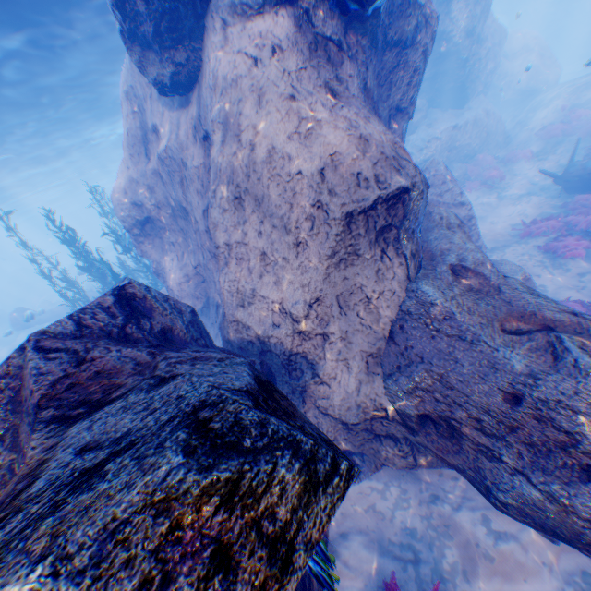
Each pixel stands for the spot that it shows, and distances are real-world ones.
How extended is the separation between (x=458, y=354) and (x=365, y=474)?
2.66 m

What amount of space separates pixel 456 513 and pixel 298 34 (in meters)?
8.12

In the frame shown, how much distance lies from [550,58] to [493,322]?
105 feet

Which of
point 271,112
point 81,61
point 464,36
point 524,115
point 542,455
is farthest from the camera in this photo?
point 524,115

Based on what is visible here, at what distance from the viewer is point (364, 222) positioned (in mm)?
4742

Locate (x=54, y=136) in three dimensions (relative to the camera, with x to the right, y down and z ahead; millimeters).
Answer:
(-17057, -11295, 20953)

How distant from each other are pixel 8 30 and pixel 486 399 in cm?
1673

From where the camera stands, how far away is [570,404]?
10.8ft

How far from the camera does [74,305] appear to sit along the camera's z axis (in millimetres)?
15281

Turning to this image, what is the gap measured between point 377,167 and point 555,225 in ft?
37.3

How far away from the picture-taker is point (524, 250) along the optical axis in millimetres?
11547

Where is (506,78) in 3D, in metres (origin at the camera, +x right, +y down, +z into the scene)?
(16.68, -17.19, 23.36)

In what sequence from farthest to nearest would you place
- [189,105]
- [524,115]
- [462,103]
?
[524,115], [462,103], [189,105]

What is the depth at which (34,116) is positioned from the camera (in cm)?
1664

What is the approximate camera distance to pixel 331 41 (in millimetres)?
5191

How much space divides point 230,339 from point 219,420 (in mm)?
4265

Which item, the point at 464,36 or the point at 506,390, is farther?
the point at 464,36

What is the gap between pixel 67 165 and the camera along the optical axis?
101 feet

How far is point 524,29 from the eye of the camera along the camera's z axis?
39.6 meters

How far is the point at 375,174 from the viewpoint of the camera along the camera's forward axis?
4.71m

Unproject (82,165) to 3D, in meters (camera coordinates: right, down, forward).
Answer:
(-24.42, -14.89, 33.91)

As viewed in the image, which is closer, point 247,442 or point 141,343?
point 247,442

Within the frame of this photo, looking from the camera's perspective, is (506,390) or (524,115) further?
(524,115)
